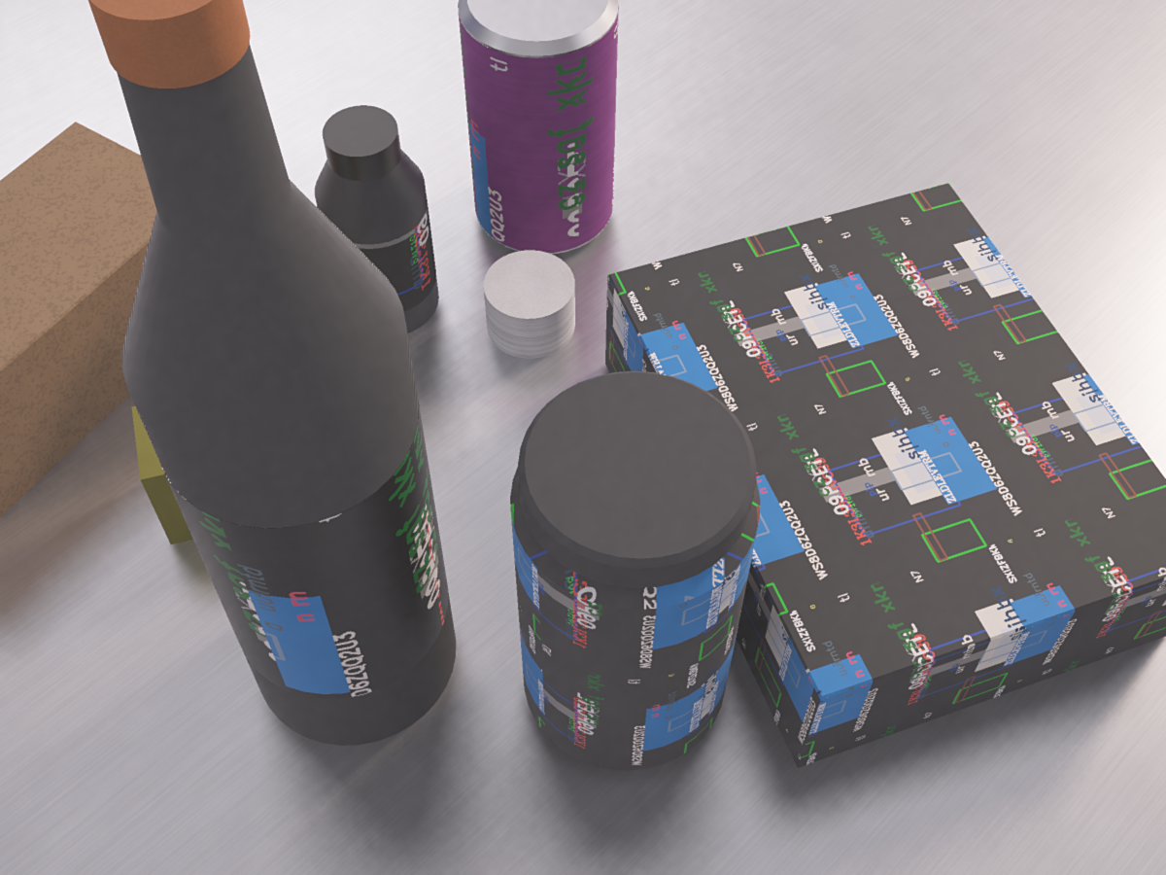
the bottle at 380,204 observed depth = 55.1 centimetres
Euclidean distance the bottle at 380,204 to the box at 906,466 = 23.1 centimetres
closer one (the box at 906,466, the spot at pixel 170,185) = the spot at pixel 170,185
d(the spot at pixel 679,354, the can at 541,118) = 12.1 centimetres
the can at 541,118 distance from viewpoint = 56.8 centimetres
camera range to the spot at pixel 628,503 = 38.7 centimetres
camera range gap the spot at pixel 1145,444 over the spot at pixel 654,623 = 18.0 centimetres
